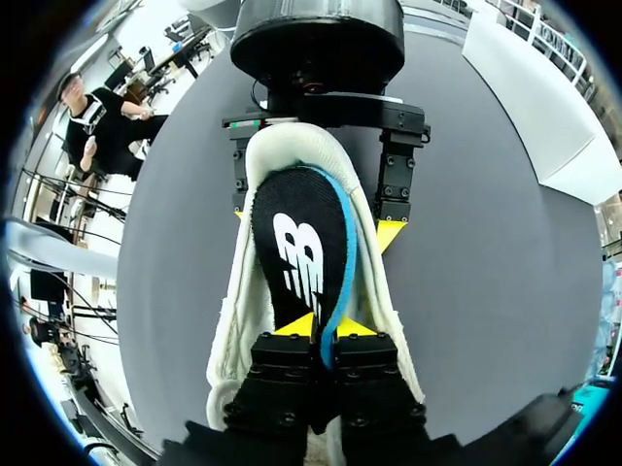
Input: Is it the black insole at (296, 252) or the spot at pixel (447, 215) that's closer to the camera?
Output: the black insole at (296, 252)
Input: the depth at the spot at pixel (298, 203)?
Output: 3.6 in
Input: In the actual world, the spot at pixel (298, 203) is how far from the black insole at (296, 252)?
Output: 1.0 in
Input: camera to the spot at pixel (307, 148) distance pls
Output: 3.4 in
Input: In this image, which is closer: the spot at pixel (441, 139) or the spot at pixel (256, 204)?
Output: the spot at pixel (256, 204)
Input: The spot at pixel (461, 137) is less than 4.4 in from camera, true? (yes/no)
Output: no
Input: Distance of the spot at pixel (390, 221) relative to the spot at pixel (307, 148)?
Output: 2.9 in
